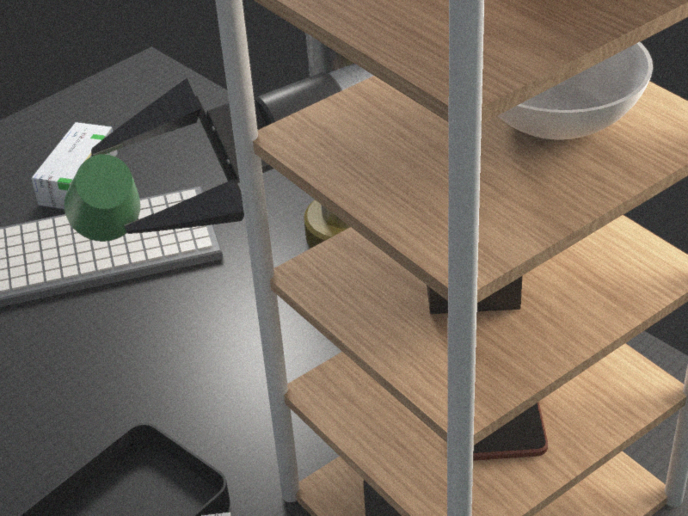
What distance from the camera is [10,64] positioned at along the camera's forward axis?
3307 mm

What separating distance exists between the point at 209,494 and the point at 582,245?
424 millimetres

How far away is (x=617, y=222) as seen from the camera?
0.984 metres

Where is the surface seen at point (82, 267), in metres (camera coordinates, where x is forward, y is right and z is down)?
(1.374, -0.293, 0.010)

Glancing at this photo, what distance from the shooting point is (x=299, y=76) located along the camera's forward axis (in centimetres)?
318.5

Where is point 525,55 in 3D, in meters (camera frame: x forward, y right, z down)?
(0.689, 0.102, -0.114)

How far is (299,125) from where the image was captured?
0.879 m

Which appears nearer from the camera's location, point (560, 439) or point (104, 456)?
point (560, 439)

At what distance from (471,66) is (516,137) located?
0.244 meters

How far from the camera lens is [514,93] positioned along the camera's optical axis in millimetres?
664

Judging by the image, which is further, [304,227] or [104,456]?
[304,227]

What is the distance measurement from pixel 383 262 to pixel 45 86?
96.02 inches

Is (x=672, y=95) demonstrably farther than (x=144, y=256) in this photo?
No

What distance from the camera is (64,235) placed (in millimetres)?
1421

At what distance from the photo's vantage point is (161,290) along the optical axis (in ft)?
4.471

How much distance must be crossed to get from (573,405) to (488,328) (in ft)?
0.514

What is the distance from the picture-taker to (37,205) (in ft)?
4.901

